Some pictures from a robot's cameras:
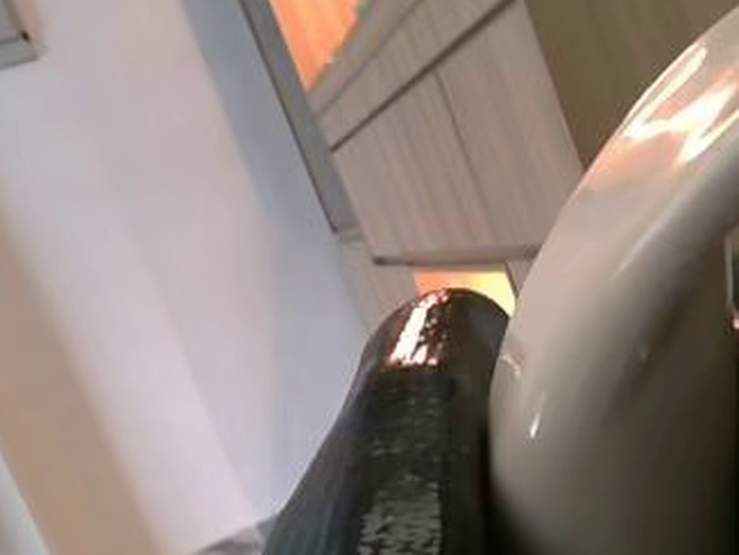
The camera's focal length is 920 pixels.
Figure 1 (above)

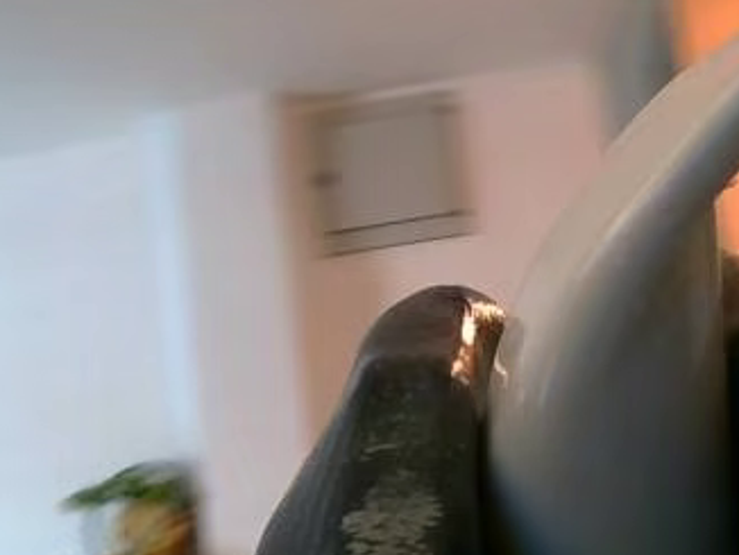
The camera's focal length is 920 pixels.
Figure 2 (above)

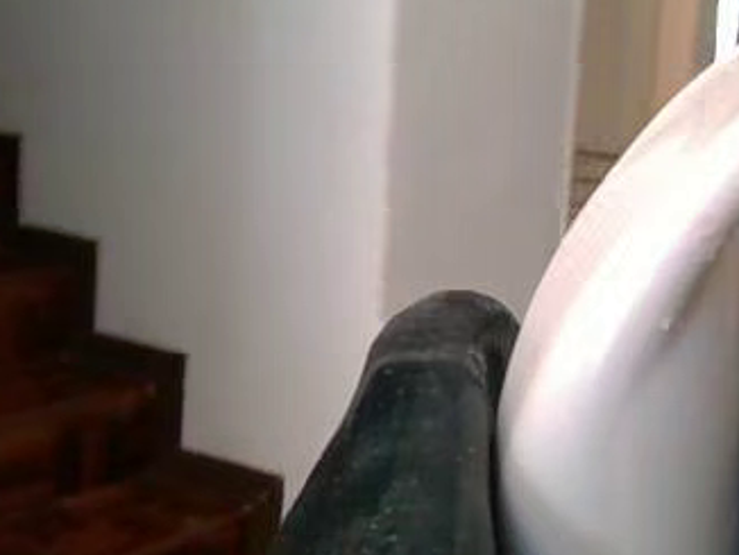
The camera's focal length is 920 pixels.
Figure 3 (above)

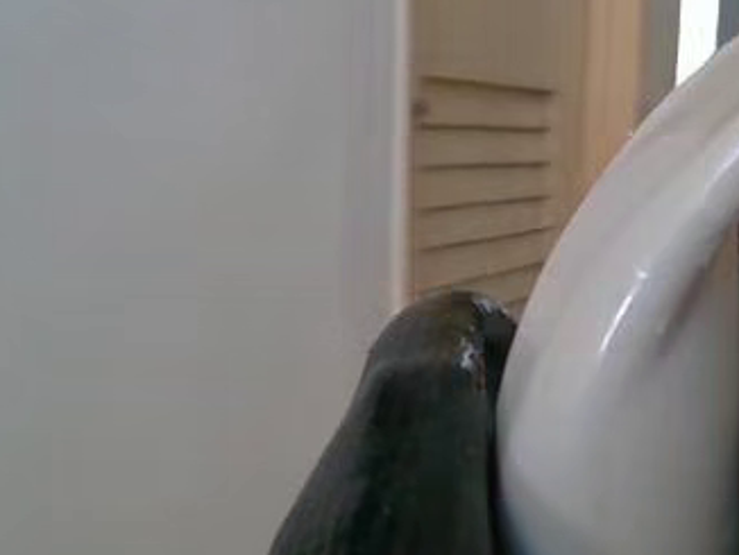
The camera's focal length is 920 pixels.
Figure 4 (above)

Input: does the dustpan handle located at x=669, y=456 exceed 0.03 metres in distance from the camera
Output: Yes.
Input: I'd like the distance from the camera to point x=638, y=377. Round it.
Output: About 0.06 metres.
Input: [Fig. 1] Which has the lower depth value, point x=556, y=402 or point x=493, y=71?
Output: Point x=556, y=402.
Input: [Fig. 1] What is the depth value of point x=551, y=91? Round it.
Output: About 1.05 metres.
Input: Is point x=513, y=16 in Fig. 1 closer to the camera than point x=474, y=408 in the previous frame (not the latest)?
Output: No.
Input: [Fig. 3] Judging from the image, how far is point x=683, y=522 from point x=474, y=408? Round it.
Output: About 0.02 metres.
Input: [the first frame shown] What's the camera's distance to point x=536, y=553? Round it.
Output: About 0.07 metres.
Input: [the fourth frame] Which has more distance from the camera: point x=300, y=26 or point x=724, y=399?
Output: Point x=300, y=26.
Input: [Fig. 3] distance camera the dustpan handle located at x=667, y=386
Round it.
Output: About 0.06 metres.
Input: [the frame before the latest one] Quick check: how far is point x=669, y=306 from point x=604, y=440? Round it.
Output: About 0.01 metres.
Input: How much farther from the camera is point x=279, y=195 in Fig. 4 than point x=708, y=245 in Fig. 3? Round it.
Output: 0.76 metres.
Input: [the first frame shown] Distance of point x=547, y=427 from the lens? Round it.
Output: About 0.06 metres.
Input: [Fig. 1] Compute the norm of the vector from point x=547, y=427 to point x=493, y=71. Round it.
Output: About 1.18 metres.
